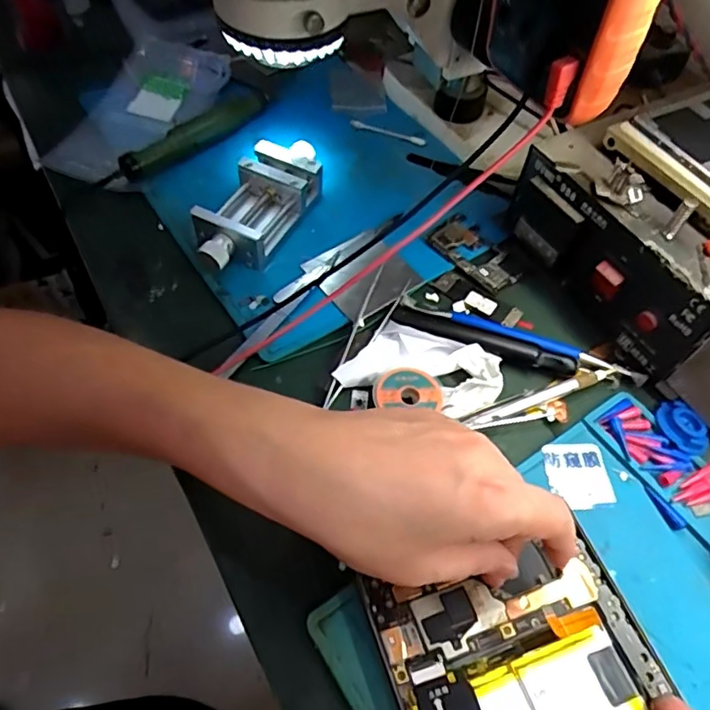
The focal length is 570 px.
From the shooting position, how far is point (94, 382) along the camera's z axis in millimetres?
261

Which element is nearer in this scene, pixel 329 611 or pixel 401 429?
pixel 401 429

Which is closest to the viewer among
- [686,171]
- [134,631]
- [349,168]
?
[686,171]

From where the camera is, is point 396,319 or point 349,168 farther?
point 349,168

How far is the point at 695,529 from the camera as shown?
323mm

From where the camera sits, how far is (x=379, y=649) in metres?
0.28

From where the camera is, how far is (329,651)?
0.28 metres

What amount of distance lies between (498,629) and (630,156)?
29.5 centimetres

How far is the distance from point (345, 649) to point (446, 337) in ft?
0.65

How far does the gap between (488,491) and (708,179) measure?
0.819ft

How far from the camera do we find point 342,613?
11.43 inches

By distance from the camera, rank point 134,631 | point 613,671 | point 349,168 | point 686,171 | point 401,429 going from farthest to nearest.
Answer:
point 134,631 > point 349,168 > point 686,171 > point 613,671 > point 401,429

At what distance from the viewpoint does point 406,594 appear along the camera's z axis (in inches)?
11.51

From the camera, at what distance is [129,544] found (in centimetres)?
100.9

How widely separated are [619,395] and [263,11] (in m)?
0.33

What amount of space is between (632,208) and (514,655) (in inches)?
10.44

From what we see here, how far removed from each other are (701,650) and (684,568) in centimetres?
4.0

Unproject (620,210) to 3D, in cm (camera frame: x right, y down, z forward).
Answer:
(16.3, -8.9, 35.0)

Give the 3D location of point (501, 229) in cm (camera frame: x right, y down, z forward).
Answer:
(11.5, -9.9, 44.9)

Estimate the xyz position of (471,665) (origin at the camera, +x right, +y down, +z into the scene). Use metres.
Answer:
(0.056, 0.151, 0.277)

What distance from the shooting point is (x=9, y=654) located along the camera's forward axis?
3.067 ft

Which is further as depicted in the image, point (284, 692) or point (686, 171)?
point (686, 171)

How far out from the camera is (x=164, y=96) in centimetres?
53.4
